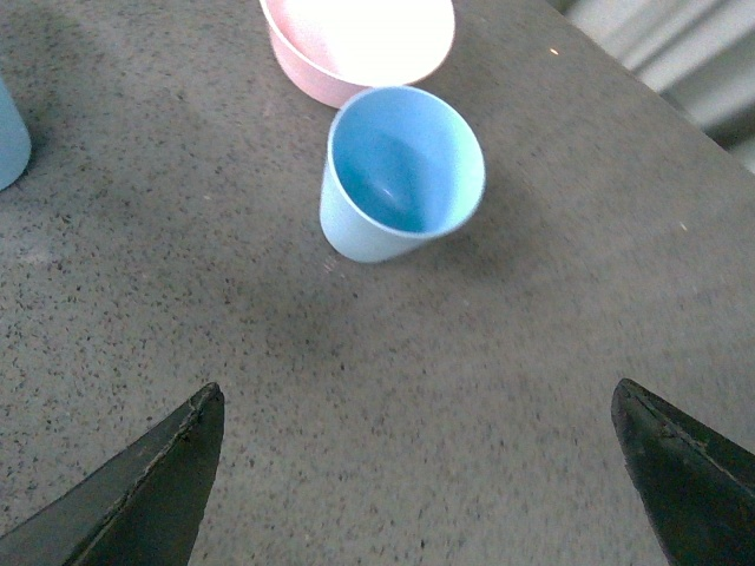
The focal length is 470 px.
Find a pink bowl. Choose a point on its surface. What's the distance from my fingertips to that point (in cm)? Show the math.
Where the fingertips would meet: pixel (414, 393), depth ≈ 10.0 cm
Pink bowl: pixel (339, 47), depth ≈ 31.7 cm
Ahead = object depth - fingertip depth = 31.7 - 10.0 = 21.7 cm
Right of the fingertips ≈ -3.4 cm
Down from the fingertips ≈ -18.6 cm
Total distance = sqrt(ahead^2 + right^2 + down^2) = sqrt(21.7^2 + (-3.4)^2 + (-18.6)^2) = 28.8 cm
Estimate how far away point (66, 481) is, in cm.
21.8
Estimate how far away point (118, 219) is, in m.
0.25
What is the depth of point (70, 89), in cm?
26.0
